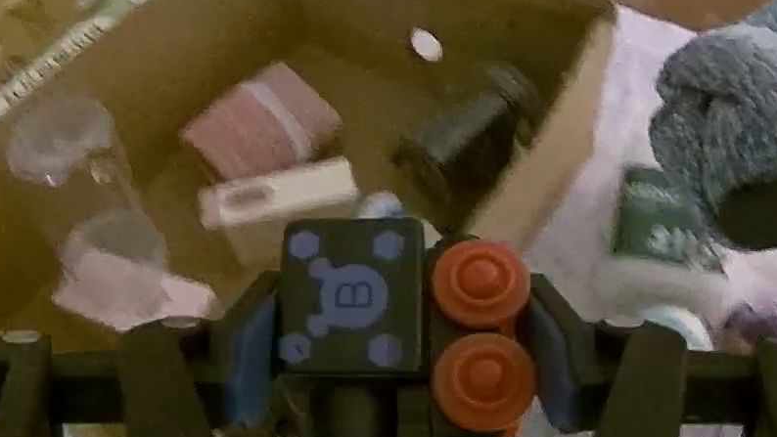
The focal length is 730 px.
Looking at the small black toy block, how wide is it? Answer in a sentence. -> That'd be about 1.1 inches.
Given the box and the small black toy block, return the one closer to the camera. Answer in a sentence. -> The small black toy block is nearer.
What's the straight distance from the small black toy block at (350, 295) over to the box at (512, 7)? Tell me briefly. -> ~10.5 inches
